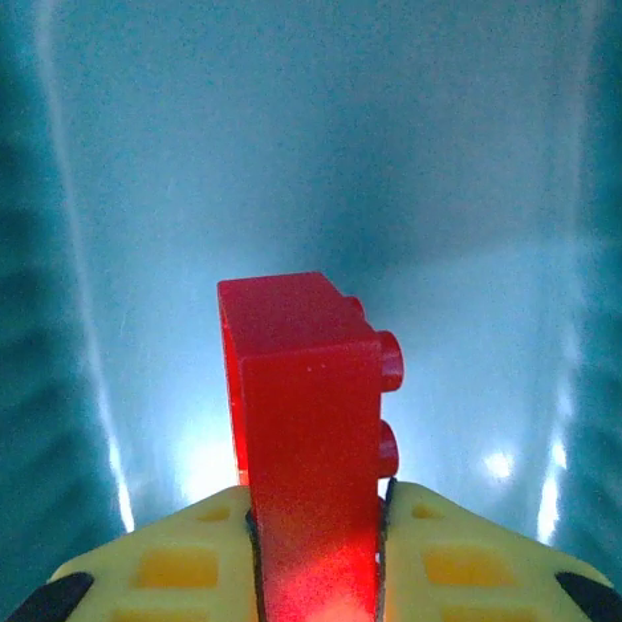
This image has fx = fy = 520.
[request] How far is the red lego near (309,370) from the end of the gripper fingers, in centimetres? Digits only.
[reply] 3.8
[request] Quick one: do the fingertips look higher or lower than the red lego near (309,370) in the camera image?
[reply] lower
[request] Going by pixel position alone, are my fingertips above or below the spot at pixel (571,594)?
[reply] above
